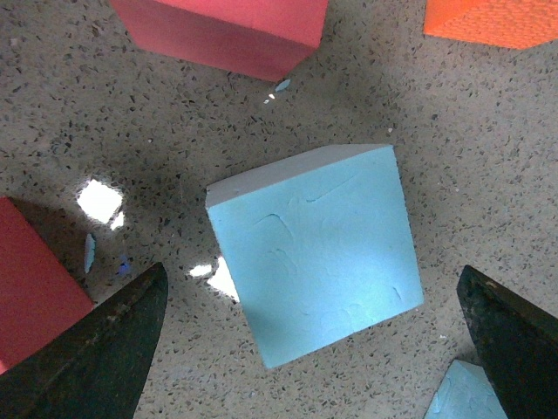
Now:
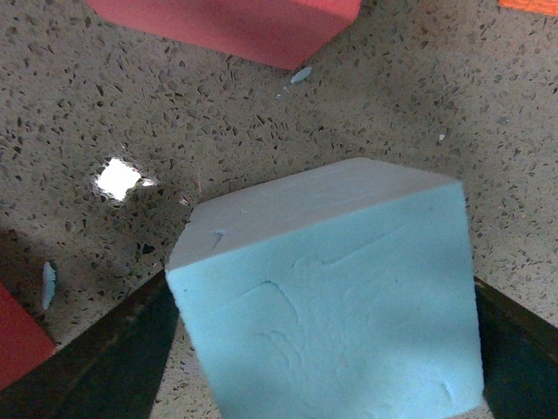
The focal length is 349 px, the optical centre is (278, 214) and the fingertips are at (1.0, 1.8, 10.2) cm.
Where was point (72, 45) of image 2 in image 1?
[112, 66]
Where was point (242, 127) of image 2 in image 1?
[240, 125]
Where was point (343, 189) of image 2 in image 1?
[315, 162]
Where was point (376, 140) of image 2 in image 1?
[341, 133]
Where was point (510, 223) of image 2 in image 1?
[447, 195]
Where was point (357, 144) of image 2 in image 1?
[326, 136]
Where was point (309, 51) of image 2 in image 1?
[288, 67]
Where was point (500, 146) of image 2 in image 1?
[434, 136]
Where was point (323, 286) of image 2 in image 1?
[308, 217]
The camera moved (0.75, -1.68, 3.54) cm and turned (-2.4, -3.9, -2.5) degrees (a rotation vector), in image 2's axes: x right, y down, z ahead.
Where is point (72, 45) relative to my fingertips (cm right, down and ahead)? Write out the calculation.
In image 1: (112, 66)
Lens distortion: small
Corrected for the turn = (112, 66) rotated by (2.4, 3.9, 2.5) degrees = (144, 46)
Disparity in x = 144 − 72 = 72 px
Pixels from centre = 144 − 278 = -134 px
Depth = (focal length × move right − pixels from centre × move ahead) ÷ disparity = (349 × 0.75 − (-134) × 3.54) ÷ 72 = (261.75 − (-474.36)) ÷ 72 = 736.11 ÷ 72 = 10.2 cm
Right of the camera = (x − centre x) × depth ÷ focal length = (72 − 278) × 10.2 ÷ 349 = -6.0 cm
Down from the camera = (y − centre y) × depth ÷ focal length = (45 − 214) × 10.2 ÷ 349 = -4.9 cm
Offset = (right, down, depth) − fingertips = (-6.0, -4.9, 10.2) − (1.0, 1.8, 10.2) = (-7.0, -6.7, 0.0) cm
Between the fingers? no
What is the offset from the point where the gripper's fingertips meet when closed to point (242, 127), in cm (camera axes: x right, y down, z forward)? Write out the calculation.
In image 1: (240, 125)
Lens distortion: small
Corrected for the turn = (240, 125) rotated by (2.4, 3.9, 2.5) degrees = (268, 109)
Disparity in x = 268 − 242 = 26 px
Pixels from centre = 268 − 278 = -10 px
Depth = (focal length × move right − pixels from centre × move ahead) ÷ disparity = (349 × 0.75 − (-10) × 3.54) ÷ 26 = (261.75 − (-35.4)) ÷ 26 = 297.15 ÷ 26 = 11.4 cm
Right of the camera = (x − centre x) × depth ÷ focal length = (242 − 278) × 11.4 ÷ 349 = -1.2 cm
Down from the camera = (y − centre y) × depth ÷ focal length = (127 − 214) × 11.4 ÷ 349 = -2.8 cm
Offset = (right, down, depth) − fingertips = (-1.2, -2.8, 11.4) − (1.0, 1.8, 10.2) = (-2.2, -4.6, 1.2) cm
Between the fingers? no
